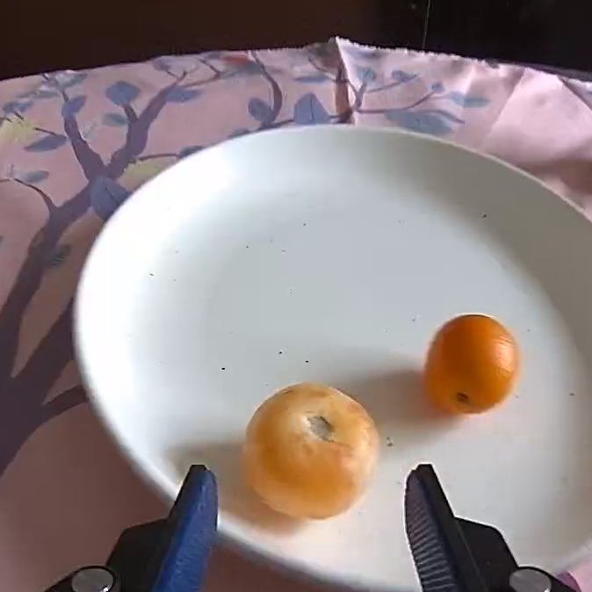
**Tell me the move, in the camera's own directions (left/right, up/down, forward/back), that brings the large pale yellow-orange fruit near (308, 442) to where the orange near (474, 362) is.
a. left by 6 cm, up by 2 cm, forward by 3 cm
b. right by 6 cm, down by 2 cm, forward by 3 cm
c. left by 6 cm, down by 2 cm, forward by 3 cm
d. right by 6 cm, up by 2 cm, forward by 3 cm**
d

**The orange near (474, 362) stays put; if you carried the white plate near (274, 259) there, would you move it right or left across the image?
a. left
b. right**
b

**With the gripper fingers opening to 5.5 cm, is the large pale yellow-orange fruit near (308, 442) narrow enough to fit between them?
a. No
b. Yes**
b

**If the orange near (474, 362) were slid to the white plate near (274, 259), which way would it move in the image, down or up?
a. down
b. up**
b

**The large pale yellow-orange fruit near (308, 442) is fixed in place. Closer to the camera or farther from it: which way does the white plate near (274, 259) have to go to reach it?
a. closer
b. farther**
a

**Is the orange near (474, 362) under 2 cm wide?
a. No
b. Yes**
a

